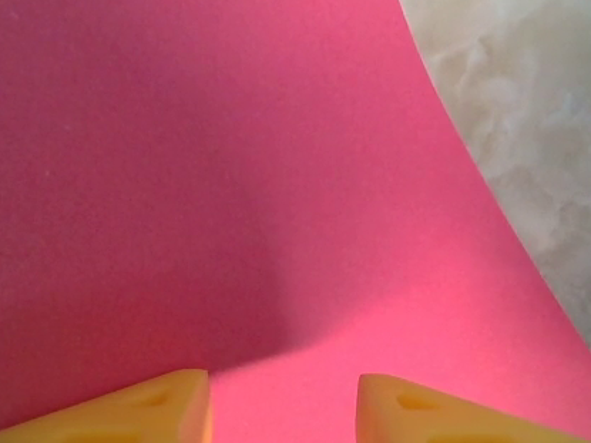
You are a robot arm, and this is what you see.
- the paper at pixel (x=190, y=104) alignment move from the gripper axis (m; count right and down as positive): -0.01, -0.05
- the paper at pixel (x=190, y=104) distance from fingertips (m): 0.05
